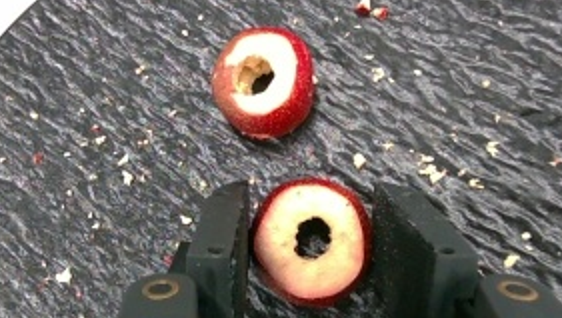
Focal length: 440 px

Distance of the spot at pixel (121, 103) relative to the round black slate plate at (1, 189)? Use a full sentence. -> The segment joining the round black slate plate at (1, 189) and the spot at pixel (121, 103) has a length of 4.6 cm.
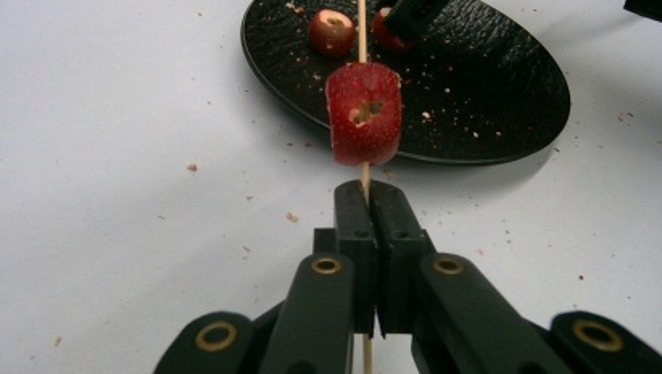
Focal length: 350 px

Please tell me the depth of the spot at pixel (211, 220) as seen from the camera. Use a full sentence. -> In this image, the depth of the spot at pixel (211, 220) is roughly 15.2 cm.
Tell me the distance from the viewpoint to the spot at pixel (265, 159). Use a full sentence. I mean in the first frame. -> Looking through the camera, the spot at pixel (265, 159) is about 12.7 cm away.
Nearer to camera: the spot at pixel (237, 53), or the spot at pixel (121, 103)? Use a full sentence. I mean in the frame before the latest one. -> Of the spot at pixel (237, 53) and the spot at pixel (121, 103), the one in front from the camera's view is the spot at pixel (237, 53).
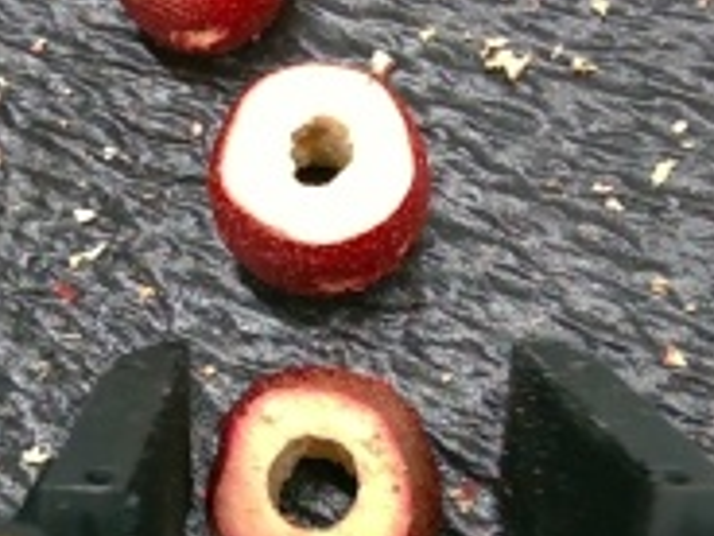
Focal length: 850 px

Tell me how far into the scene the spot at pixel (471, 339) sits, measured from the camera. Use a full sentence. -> The camera sees the spot at pixel (471, 339) at a depth of 12.2 cm.
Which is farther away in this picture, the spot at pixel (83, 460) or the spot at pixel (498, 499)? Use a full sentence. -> Comparing how far the spot at pixel (83, 460) and the spot at pixel (498, 499) are from the camera, the farther is the spot at pixel (498, 499).
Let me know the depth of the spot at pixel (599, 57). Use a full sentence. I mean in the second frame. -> The estimated depth of the spot at pixel (599, 57) from the camera is 30.3 cm.
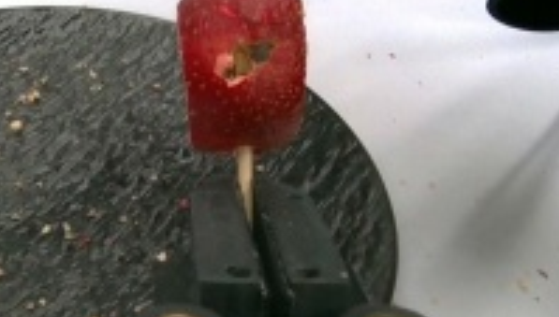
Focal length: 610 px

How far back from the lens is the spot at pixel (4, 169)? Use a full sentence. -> The spot at pixel (4, 169) lies at roughly 20.1 cm from the camera.
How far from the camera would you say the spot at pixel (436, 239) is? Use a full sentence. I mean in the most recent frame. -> From the look of it, the spot at pixel (436, 239) is 24.6 cm from the camera.
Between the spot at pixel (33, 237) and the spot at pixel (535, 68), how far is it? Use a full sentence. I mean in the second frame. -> The real-world distance between the spot at pixel (535, 68) and the spot at pixel (33, 237) is approximately 29.3 cm.
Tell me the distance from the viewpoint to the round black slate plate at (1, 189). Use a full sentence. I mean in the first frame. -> Looking through the camera, the round black slate plate at (1, 189) is about 13.3 cm away.
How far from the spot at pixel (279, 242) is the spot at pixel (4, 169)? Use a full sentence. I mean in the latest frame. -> The spot at pixel (279, 242) lies at a distance from the spot at pixel (4, 169) of about 14.9 cm.
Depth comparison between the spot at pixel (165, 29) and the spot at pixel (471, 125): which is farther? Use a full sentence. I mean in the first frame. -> Comparing how far the spot at pixel (165, 29) and the spot at pixel (471, 125) are from the camera, the farther is the spot at pixel (165, 29).
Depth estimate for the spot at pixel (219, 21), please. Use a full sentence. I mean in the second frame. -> From the lens, the spot at pixel (219, 21) is about 24.8 cm away.
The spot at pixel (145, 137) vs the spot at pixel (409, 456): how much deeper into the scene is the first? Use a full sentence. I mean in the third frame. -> Measured from the camera, the spot at pixel (145, 137) sits behind the spot at pixel (409, 456) by 3.8 cm.
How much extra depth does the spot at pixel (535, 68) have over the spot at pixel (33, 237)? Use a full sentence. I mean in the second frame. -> From the camera, the spot at pixel (535, 68) is more distant than the spot at pixel (33, 237) by 10.1 cm.
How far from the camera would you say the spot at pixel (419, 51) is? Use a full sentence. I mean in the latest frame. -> The estimated depth of the spot at pixel (419, 51) from the camera is 36.8 cm.
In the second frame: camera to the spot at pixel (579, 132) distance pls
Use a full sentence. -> Relative to the camera, the spot at pixel (579, 132) sits at a depth of 23.1 cm.
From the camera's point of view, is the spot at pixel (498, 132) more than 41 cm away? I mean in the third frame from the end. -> no
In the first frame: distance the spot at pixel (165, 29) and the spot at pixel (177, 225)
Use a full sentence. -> The real-world distance between the spot at pixel (165, 29) and the spot at pixel (177, 225) is approximately 6.1 cm.
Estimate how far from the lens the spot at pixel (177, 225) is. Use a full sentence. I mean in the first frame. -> The spot at pixel (177, 225) has a depth from the camera of 12.8 cm.
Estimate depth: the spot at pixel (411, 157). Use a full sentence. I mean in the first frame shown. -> In camera coordinates, the spot at pixel (411, 157) has a depth of 11.8 cm.
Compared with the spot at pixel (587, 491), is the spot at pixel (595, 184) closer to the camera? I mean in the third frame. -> no
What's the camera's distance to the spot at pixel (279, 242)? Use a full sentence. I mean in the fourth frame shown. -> The z-distance from the camera to the spot at pixel (279, 242) is 8.6 cm.
